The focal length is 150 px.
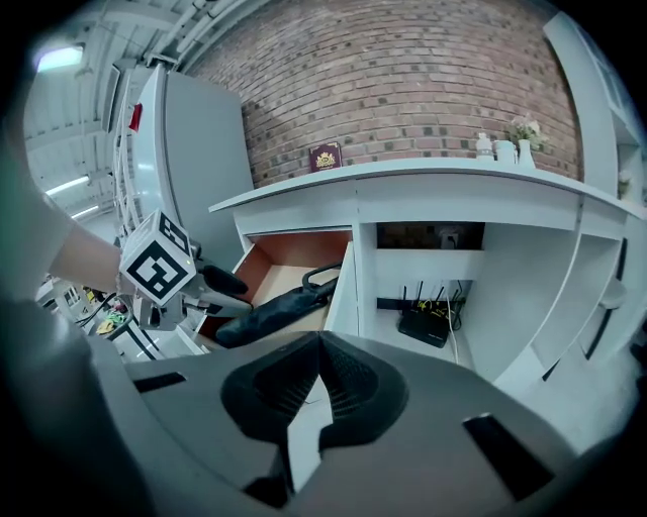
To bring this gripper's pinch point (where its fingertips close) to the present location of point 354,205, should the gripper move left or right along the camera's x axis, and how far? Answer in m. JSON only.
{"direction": "right", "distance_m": 0.065}

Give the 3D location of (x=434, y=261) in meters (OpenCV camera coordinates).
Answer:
(0.510, 0.012, 0.590)

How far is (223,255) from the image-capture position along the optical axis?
27.90 inches

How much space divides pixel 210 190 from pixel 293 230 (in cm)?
61.1

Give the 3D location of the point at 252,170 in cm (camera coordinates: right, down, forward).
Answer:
(-46.0, -59.7, 89.3)

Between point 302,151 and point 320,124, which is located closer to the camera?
point 320,124

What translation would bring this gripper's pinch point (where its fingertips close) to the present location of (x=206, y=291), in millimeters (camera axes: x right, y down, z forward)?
(-146, -8, 68)

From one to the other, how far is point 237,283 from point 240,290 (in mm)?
19

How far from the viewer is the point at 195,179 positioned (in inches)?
20.79

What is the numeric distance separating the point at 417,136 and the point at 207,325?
102.8cm

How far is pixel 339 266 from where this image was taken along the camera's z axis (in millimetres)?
353

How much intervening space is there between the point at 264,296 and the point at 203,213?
52.9 cm

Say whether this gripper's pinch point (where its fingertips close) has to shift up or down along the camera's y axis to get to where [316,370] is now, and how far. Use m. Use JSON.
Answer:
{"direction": "down", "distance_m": 0.031}

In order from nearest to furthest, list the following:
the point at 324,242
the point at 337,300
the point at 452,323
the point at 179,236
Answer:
the point at 179,236, the point at 337,300, the point at 324,242, the point at 452,323

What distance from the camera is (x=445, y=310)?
698 mm

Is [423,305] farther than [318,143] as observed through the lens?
Yes

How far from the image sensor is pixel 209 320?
0.29 metres

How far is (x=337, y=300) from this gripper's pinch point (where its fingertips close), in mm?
127

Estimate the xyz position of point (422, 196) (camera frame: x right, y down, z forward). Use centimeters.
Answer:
(16.2, -9.9, 20.6)

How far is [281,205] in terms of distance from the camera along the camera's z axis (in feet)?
0.98

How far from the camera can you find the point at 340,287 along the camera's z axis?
24.2 centimetres

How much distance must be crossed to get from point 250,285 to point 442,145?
3.171 feet

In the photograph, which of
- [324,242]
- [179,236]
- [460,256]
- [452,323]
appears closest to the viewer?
[179,236]

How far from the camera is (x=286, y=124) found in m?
0.69

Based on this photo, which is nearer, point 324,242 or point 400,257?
point 324,242

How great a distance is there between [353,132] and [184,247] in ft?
2.72

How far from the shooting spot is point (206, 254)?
621 mm
